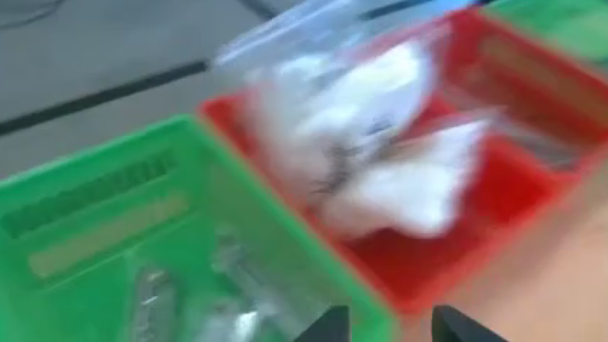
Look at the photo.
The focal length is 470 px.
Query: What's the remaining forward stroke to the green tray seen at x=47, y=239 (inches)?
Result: 3.9 in
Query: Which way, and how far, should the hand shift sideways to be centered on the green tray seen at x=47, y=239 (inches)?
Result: 5.9 in to the left
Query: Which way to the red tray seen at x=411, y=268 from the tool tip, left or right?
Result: right
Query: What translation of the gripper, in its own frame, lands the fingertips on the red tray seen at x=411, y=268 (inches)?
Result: 0.8 in to the right, 1.8 in down and 5.2 in forward
